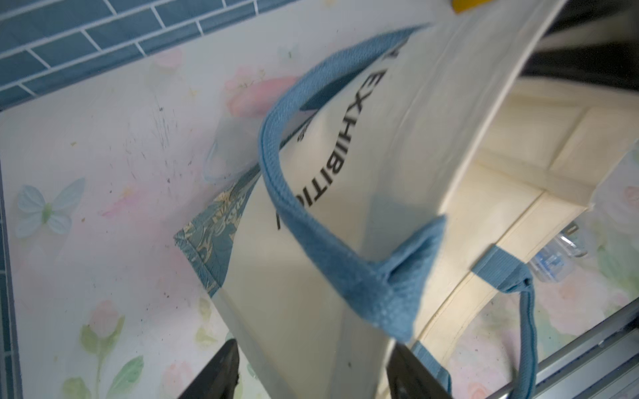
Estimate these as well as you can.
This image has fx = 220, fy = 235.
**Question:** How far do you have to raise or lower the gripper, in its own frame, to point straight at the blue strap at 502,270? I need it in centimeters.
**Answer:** down: 8.3 cm

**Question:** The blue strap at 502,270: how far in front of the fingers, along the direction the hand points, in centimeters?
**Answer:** 13.5 cm

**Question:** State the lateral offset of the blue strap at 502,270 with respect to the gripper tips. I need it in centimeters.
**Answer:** right: 21.6 cm

